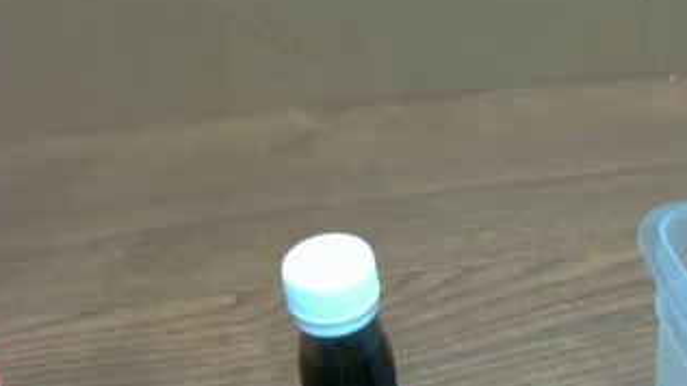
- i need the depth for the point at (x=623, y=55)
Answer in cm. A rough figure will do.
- roughly 59 cm
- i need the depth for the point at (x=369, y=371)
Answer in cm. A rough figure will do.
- roughly 23 cm
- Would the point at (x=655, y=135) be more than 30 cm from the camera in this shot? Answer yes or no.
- yes
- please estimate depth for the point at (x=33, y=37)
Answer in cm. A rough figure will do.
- roughly 60 cm
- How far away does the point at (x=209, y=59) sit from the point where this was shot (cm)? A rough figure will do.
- roughly 60 cm
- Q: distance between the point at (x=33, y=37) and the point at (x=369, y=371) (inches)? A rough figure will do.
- roughly 19 in
